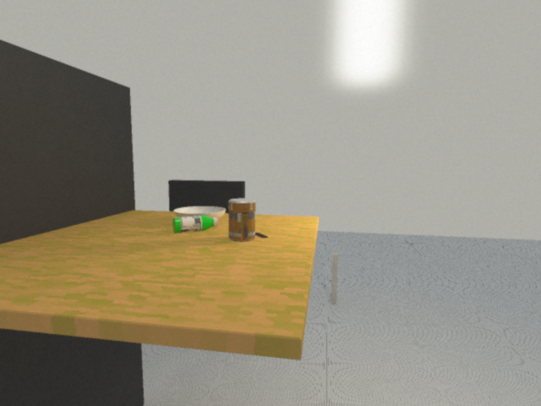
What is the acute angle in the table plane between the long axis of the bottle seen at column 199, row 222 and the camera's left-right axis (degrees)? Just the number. 28
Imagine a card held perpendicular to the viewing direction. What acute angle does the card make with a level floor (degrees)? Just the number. 83
